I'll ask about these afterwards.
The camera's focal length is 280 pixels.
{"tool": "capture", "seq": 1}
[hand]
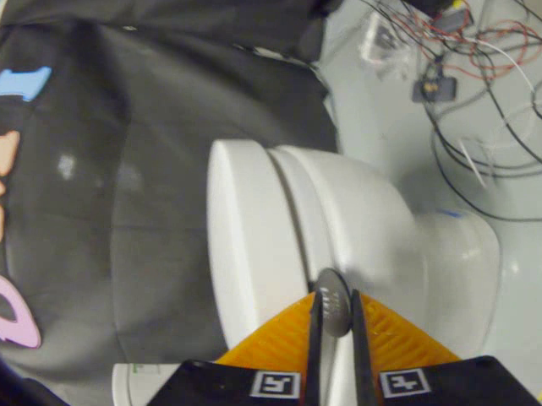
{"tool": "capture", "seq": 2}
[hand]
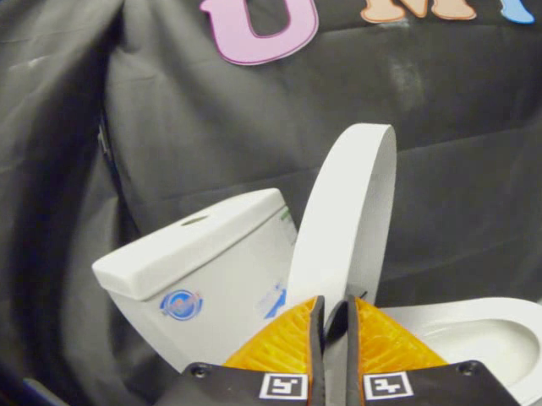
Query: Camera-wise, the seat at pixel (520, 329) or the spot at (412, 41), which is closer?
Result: the seat at pixel (520, 329)
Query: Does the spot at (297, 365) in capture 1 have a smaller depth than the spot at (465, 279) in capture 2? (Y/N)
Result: Y
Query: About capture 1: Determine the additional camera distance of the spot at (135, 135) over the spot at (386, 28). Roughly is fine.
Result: 202 millimetres
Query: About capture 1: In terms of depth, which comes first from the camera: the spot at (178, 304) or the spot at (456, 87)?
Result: the spot at (456, 87)
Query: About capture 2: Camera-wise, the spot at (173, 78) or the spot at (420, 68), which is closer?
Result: the spot at (420, 68)
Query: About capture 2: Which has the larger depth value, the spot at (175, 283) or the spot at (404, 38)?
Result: the spot at (404, 38)
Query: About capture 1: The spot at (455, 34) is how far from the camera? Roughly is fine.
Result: 328 millimetres
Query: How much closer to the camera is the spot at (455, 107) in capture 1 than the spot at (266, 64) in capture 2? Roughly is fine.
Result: 209 millimetres
